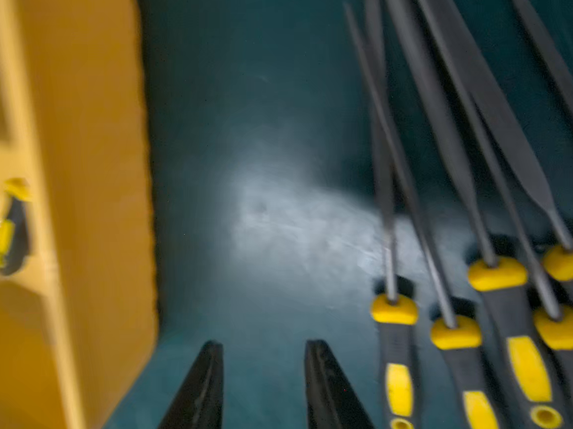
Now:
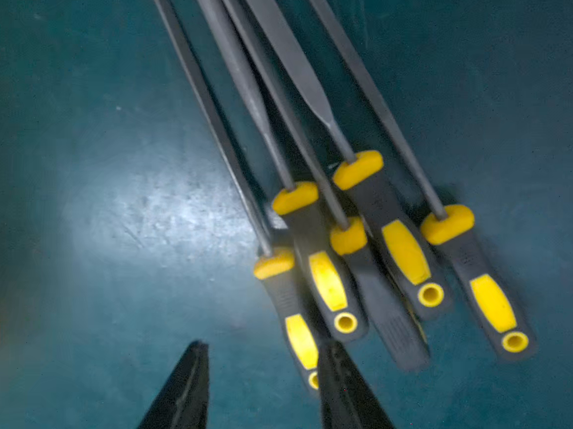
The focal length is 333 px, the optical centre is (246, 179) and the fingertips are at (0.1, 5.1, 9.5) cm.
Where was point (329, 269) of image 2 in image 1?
[532, 357]
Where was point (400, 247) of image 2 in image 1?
out of view
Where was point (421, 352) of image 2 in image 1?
out of view
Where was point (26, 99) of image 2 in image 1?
[237, 142]
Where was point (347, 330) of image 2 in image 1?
[546, 425]
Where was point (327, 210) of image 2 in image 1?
[536, 297]
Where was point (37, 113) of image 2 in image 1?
[245, 153]
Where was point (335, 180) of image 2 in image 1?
[548, 267]
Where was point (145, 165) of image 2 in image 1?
[331, 213]
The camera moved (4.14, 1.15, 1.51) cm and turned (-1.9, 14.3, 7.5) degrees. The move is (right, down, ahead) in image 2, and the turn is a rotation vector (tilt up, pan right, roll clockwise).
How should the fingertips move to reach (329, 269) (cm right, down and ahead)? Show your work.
Match in image 1: (532, 357)
Lens distortion: small
Without the rotation = (532, 357) rotated by (1.9, -14.3, -7.5) degrees = (424, 289)
Parallax in x = 424 - 329 = 95 px
Pixels from centre = 424 - 246 = 178 px
Depth = (focal length * move right - pixels from centre * move ahead) / parallax = (333 * 4.14 - 178 * 1.51) / 95 = (1378.62 - 268.78) / 95 = 1109.84 / 95 = 11.7 cm
Right of the camera ~ 2.9 cm
Down from the camera ~ 2.9 cm
From the fingertips = (right, down, depth) - fingertips = (2.9, 2.9, 11.7) - (0.1, 5.1, 9.5) = (2.8, -2.2, 2.2) cm
Is that point where the fingertips would close? no
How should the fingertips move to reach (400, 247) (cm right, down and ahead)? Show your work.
Match in image 1: out of view, so can't triangulate
Depth ~ 11.5 cm
Right of the camera = (x - centre x) * depth / focal length = (400 - 246) * 11.5 / 333 = 5.3 cm
Down from the camera = (y - centre y) * depth / focal length = (247 - 179) * 11.5 / 333 = 2.3 cm
From the fingertips = (right, down, depth) - fingertips = (5.3, 2.3, 11.5) - (0.1, 5.1, 9.5) = (5.2, -2.8, 2.0) cm
Is that point where the fingertips would close? no
